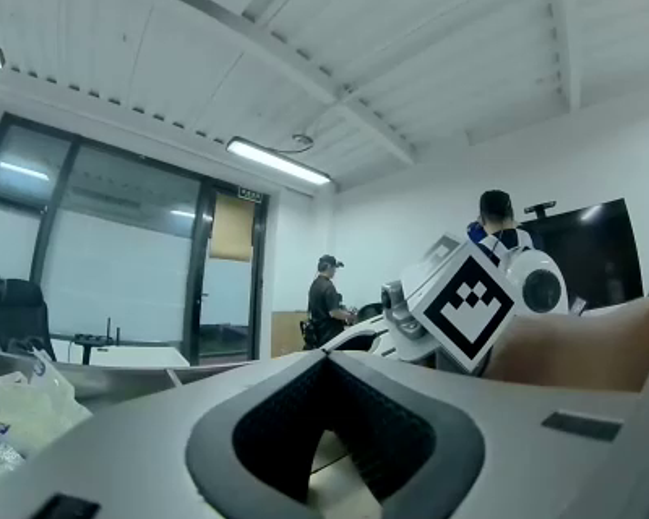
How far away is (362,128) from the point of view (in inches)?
83.52

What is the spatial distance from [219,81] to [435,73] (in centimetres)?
185.4

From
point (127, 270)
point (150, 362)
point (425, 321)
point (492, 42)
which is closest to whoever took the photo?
point (425, 321)

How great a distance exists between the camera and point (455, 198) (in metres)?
2.325

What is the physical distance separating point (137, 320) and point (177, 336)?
0.497 meters

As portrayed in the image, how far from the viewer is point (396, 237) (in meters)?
2.778

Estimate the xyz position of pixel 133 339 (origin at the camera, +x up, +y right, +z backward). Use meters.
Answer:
(-0.922, -2.066, -2.272)

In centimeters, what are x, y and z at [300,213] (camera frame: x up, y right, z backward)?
(66.1, -34.1, -345.4)

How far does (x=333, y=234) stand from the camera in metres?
3.516

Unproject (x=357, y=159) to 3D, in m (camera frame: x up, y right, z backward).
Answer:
(1.305, 0.435, -3.009)

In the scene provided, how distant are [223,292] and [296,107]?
7.476 feet

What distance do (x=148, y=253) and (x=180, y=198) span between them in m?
0.766

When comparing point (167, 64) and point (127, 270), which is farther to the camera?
point (127, 270)

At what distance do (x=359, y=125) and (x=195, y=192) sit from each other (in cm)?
214.3

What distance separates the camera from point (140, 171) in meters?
2.358

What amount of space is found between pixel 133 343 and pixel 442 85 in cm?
399.2

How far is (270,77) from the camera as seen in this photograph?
169.0 centimetres

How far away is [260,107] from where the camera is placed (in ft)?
6.781

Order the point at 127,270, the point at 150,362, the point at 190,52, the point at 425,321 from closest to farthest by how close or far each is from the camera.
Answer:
the point at 425,321, the point at 190,52, the point at 150,362, the point at 127,270

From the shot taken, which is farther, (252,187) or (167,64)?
(252,187)

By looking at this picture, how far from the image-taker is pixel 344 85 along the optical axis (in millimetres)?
1797

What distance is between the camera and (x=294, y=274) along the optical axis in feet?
10.805

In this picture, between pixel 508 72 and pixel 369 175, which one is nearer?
pixel 508 72
